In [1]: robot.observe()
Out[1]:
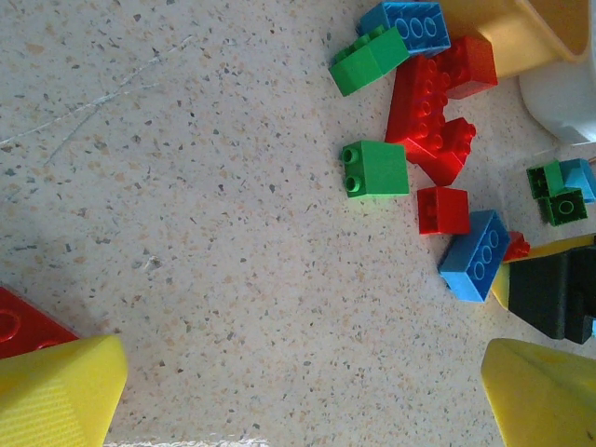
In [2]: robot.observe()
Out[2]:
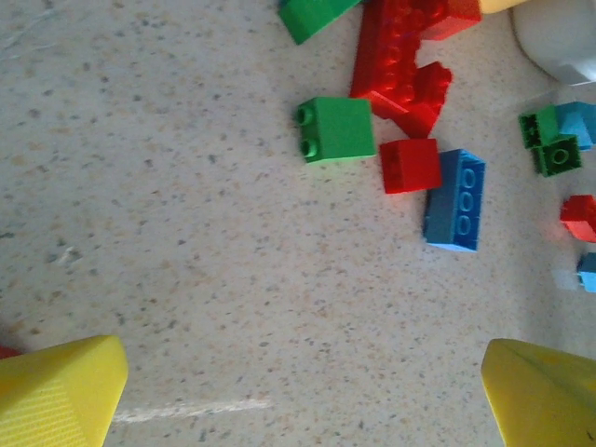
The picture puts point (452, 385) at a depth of 0.266 m.
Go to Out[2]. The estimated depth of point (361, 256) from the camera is 0.216 m.
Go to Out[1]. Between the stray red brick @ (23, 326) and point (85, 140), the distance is 0.070 m.
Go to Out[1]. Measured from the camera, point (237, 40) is 0.181 m away.
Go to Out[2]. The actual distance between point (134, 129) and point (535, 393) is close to 0.154 m.
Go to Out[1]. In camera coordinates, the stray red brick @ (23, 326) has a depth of 0.110 m.
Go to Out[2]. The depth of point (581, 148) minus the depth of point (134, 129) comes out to 0.210 m.
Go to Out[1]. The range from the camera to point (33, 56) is 0.132 m.
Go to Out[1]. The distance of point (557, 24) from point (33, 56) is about 0.391 m.
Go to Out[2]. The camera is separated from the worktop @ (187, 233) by 0.158 m.
